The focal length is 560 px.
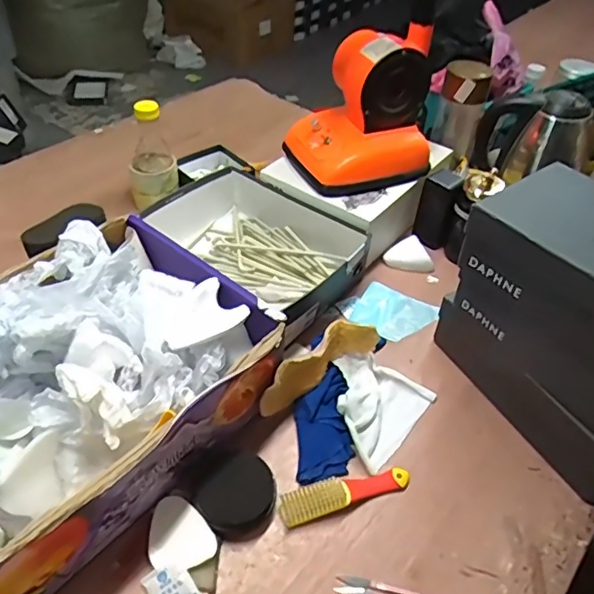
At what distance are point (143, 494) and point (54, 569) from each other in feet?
0.349

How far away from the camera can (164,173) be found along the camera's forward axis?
3.263 ft

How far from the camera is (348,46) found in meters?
0.848

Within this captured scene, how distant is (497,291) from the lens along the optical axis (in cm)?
65.6

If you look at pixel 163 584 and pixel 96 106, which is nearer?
pixel 163 584

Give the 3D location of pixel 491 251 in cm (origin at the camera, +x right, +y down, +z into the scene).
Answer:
(21.7, -5.1, 62.5)

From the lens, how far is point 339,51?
0.867 metres

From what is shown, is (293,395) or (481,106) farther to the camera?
(481,106)

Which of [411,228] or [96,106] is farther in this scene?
[96,106]

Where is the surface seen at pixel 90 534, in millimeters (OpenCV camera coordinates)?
(-205, 235, 555)

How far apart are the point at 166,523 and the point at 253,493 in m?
0.098

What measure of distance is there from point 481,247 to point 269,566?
41.9cm

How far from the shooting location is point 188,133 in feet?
4.113

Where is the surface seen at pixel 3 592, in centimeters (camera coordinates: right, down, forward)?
(-26.7, 26.9, 50.9)

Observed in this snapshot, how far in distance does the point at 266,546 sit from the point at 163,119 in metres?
0.952

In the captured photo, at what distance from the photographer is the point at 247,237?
95.2 centimetres

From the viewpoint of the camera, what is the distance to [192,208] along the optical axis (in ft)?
3.456

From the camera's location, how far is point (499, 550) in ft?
2.036

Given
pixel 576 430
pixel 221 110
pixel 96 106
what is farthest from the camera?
pixel 96 106

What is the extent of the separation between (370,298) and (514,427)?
0.277 metres

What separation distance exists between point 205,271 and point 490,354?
0.382 m

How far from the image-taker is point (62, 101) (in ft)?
8.421

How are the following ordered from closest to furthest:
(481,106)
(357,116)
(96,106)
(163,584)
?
(163,584) < (357,116) < (481,106) < (96,106)
